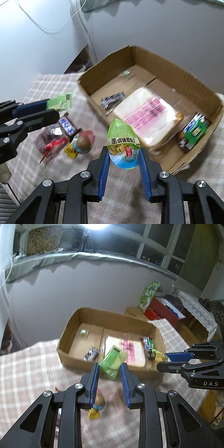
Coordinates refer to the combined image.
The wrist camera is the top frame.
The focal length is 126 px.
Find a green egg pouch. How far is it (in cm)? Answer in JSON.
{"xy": [124, 148], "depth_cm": 10.9}
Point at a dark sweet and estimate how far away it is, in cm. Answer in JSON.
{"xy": [111, 99], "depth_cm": 26.2}
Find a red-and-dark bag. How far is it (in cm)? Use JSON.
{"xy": [50, 141], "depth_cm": 23.7}
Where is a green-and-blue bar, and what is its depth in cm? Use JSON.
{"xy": [194, 132], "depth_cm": 18.3}
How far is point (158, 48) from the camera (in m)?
0.596
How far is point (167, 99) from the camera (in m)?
0.253
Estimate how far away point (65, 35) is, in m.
0.510
